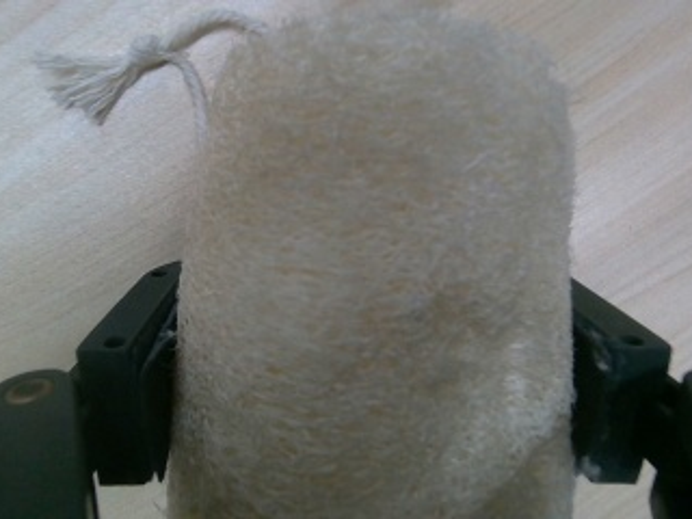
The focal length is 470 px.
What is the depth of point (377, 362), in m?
0.061
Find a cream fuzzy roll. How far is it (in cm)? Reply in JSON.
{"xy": [377, 344], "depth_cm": 6.1}
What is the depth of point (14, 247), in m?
0.105
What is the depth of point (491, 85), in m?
0.065
